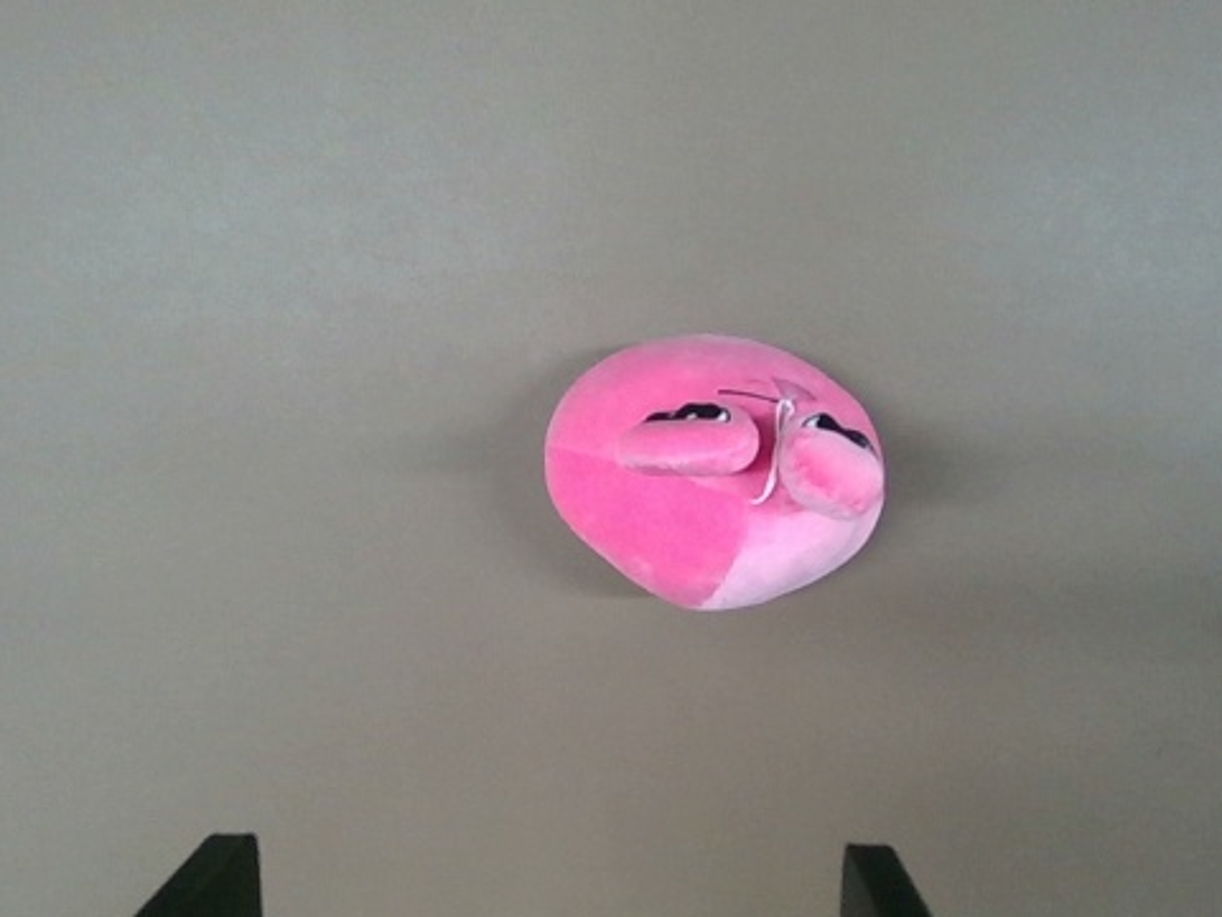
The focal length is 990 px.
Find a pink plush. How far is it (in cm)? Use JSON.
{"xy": [711, 459], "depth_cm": 43.3}
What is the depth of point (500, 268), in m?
0.603
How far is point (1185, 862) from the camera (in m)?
0.665
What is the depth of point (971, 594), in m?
0.634
